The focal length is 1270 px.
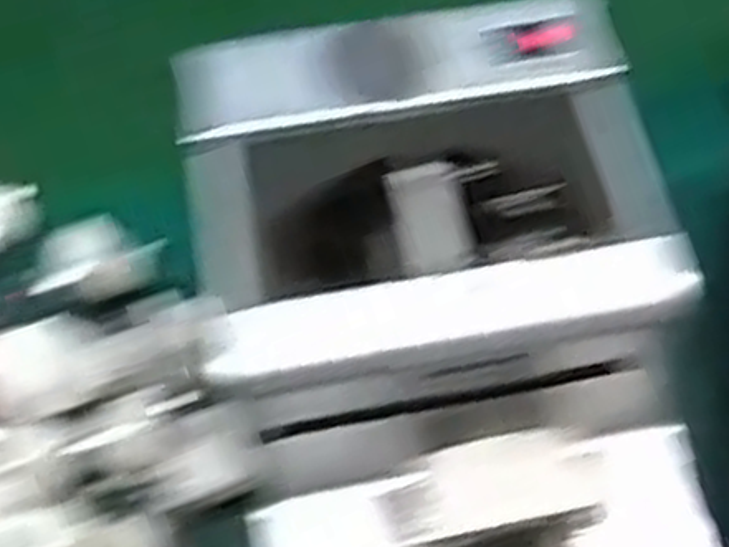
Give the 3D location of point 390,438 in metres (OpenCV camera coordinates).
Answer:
(0.008, 0.050, 0.383)

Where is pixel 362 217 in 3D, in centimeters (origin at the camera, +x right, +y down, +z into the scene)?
(0.0, -1.7, 39.5)

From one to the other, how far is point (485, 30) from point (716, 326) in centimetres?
14.2

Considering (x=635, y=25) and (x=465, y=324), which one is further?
(x=635, y=25)

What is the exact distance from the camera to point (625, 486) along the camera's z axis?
1.196 ft

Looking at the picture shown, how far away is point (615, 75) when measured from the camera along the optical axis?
374mm

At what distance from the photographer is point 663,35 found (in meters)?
0.630

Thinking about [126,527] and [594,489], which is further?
[126,527]

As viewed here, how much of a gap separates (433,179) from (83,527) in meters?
0.164

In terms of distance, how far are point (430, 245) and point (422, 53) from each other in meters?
0.060

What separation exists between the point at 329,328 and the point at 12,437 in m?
0.167

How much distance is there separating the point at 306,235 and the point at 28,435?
0.136 metres

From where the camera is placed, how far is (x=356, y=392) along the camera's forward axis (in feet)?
1.141

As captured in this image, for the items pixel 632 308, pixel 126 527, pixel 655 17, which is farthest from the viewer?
pixel 655 17

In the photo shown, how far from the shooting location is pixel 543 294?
1.129 feet

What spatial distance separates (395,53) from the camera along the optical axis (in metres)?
0.384

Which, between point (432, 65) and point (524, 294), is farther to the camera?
point (432, 65)

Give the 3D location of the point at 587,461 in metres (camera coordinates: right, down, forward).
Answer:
(0.065, 0.055, 0.367)

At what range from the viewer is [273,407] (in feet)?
1.126

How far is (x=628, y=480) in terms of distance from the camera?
36.5 cm

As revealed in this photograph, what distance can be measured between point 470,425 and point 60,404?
154mm

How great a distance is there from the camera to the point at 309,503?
0.373 m

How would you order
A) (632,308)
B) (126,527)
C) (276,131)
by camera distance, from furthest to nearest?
(126,527) → (276,131) → (632,308)
